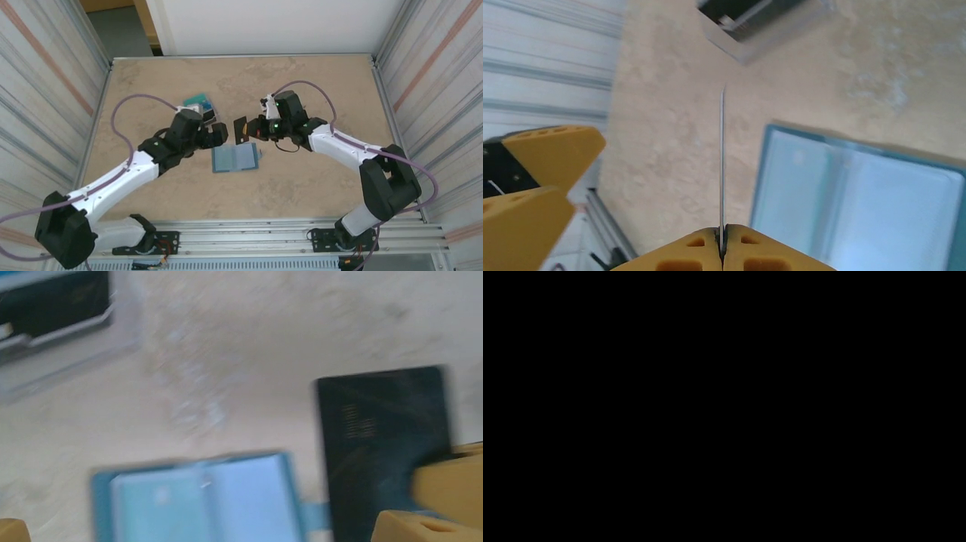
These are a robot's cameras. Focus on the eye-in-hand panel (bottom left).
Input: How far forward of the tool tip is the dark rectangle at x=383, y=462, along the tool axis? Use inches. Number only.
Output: 2.2
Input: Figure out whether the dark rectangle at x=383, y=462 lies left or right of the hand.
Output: right
